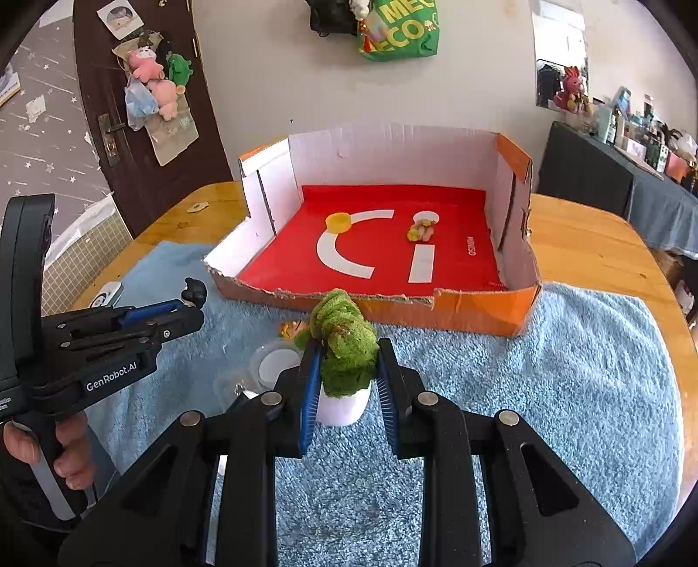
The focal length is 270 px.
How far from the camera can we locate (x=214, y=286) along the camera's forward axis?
0.907ft

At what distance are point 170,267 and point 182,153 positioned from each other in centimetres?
125.6

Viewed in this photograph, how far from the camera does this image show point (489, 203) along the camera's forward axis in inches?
11.76

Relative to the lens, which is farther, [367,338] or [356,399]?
[356,399]

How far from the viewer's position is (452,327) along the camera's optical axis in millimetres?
189

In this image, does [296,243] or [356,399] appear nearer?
[356,399]

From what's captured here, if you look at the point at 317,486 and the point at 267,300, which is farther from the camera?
the point at 267,300

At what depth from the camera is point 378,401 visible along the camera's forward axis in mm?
162

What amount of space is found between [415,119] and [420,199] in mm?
999

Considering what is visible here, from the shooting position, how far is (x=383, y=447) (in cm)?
13.8

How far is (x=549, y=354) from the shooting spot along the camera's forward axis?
0.158m

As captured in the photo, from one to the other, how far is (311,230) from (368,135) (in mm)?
142

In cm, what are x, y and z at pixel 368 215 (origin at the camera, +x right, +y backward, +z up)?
(2.8, -33.9, 8.1)

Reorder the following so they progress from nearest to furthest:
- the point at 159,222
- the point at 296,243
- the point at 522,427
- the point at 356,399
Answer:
the point at 522,427
the point at 356,399
the point at 296,243
the point at 159,222

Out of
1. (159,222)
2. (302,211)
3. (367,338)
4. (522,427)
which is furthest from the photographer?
(159,222)

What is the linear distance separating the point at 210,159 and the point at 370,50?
111.3 cm

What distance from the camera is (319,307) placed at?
121 mm

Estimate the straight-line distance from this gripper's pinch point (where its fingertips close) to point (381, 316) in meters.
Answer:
0.073

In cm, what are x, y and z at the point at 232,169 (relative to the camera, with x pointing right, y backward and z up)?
(-75.7, -157.3, 72.3)

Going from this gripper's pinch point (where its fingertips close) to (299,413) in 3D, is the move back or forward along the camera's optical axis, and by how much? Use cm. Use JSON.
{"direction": "back", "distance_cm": 5.9}

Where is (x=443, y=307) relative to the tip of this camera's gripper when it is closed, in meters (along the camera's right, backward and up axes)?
(0.060, -0.032, 0.018)

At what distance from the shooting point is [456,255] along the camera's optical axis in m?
0.252

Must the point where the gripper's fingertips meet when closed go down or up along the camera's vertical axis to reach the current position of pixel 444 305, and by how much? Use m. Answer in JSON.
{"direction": "up", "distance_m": 0.020}

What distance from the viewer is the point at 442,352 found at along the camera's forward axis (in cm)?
18.0

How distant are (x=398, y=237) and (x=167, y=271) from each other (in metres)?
0.312

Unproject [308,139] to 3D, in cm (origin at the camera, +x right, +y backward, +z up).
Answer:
(-5.1, -32.6, 18.7)

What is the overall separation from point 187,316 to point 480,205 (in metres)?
0.342
